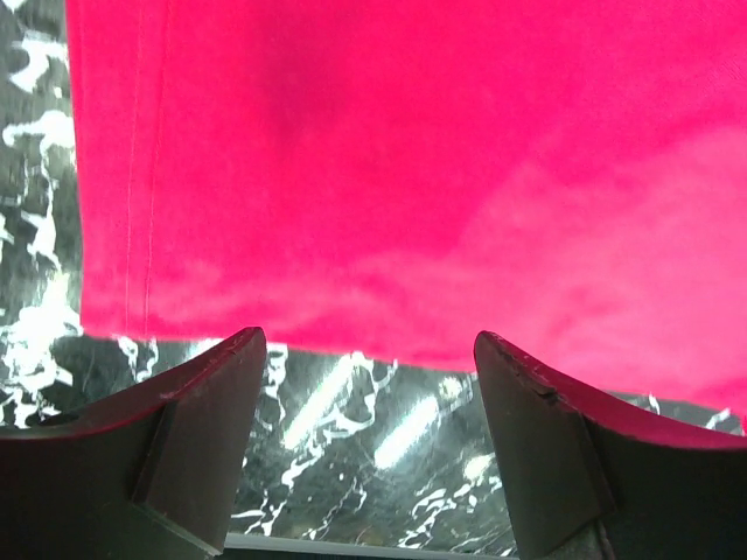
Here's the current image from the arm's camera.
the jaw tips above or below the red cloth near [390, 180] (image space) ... below
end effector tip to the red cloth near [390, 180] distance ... 56 mm
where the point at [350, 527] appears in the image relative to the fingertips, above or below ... below
